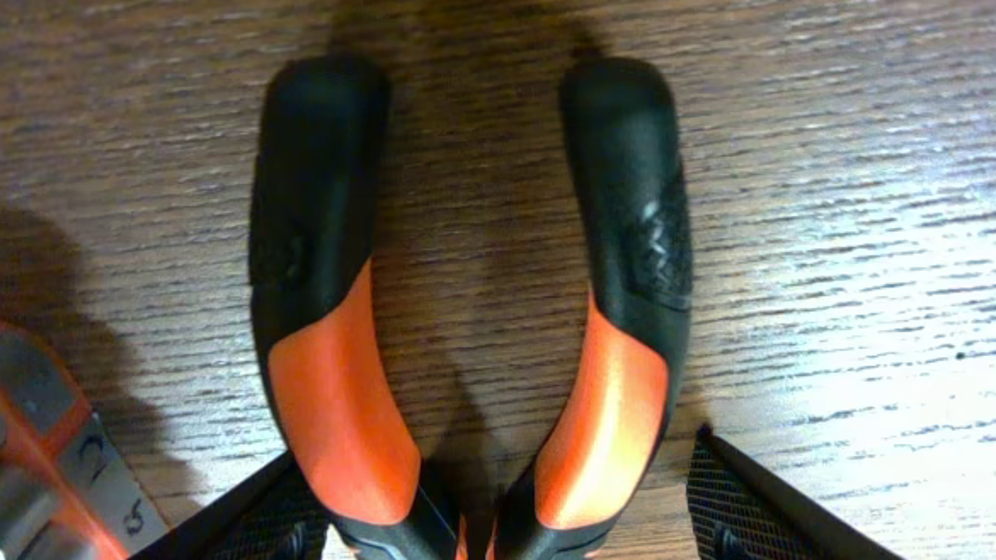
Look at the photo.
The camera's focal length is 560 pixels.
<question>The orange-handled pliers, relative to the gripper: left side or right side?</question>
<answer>Left</answer>
